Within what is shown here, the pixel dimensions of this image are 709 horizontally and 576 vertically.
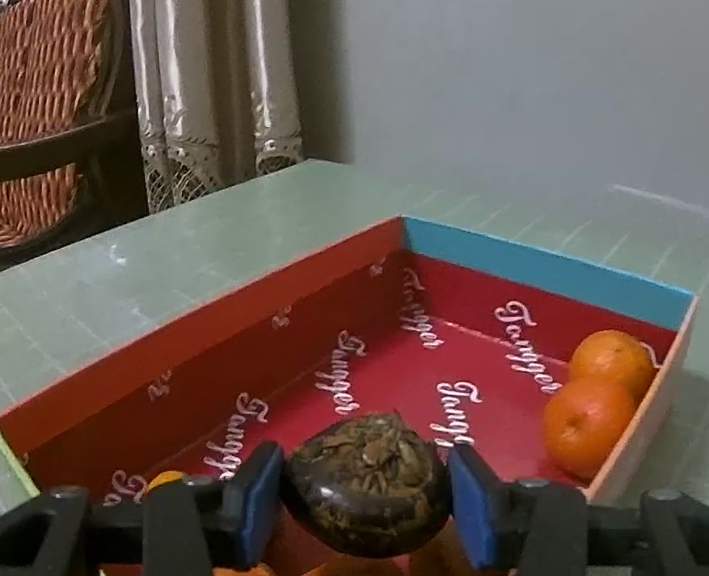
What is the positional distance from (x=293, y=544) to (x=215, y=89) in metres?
0.62

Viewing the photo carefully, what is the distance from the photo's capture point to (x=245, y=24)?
26.17 inches

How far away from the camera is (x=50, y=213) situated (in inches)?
35.85

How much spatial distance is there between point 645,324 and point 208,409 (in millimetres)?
199

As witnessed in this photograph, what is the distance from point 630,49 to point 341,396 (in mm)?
389

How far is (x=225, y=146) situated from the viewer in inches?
28.44

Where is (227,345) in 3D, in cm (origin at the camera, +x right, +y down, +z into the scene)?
(-5.5, 2.5, 25.6)

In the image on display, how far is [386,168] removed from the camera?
27.42 inches

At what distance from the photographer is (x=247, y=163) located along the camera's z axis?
741 mm

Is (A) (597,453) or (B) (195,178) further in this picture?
(B) (195,178)

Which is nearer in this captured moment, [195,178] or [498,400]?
[498,400]

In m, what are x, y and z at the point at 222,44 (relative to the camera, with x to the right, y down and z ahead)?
(-0.160, -0.297, 0.678)

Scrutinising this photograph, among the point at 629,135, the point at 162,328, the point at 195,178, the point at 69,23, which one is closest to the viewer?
the point at 162,328

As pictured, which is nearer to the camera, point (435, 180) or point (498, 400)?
point (498, 400)

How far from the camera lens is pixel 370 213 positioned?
51.2 cm

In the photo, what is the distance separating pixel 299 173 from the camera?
0.65m

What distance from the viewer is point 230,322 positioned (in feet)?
0.83

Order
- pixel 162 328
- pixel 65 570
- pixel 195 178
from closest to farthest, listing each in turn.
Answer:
pixel 65 570 → pixel 162 328 → pixel 195 178

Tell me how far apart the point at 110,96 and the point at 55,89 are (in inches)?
7.57

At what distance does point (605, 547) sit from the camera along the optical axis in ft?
0.27

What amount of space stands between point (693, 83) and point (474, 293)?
29.3 cm

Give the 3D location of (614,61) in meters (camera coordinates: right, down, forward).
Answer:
(0.224, -0.198, 0.461)

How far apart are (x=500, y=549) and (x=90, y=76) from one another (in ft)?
2.90
